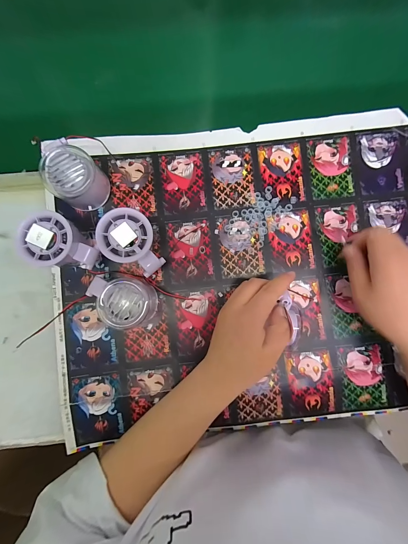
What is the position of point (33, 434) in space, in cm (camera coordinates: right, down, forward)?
(-21.3, 20.3, 29.5)

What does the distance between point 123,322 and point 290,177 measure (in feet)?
0.919

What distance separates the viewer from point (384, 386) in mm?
297

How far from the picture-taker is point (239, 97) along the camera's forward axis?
2.155ft

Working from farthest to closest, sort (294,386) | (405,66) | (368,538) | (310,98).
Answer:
(310,98) > (405,66) > (294,386) > (368,538)

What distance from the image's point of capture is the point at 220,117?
697 millimetres

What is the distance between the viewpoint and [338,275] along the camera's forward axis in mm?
306

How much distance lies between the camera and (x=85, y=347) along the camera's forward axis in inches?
11.67

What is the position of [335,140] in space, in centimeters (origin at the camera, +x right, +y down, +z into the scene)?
(17.7, -17.7, 31.8)

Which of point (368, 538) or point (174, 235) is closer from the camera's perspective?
point (368, 538)

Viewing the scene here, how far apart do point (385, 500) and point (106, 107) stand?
83.3 centimetres

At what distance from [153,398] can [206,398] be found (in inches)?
3.33

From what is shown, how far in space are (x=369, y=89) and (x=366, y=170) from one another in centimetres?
35.8

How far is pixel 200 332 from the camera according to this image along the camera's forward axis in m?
0.305

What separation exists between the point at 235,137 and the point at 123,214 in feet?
0.611

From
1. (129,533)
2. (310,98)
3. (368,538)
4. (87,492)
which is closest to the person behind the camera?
(368,538)

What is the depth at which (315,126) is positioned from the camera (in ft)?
1.055

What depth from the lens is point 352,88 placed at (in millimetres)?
534

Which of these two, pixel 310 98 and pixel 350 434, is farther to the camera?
pixel 310 98

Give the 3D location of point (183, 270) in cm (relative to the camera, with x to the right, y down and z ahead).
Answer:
(-2.6, -0.3, 30.9)

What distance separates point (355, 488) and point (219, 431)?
0.148 meters

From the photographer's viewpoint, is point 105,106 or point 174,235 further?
point 105,106

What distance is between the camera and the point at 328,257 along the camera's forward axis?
311 millimetres
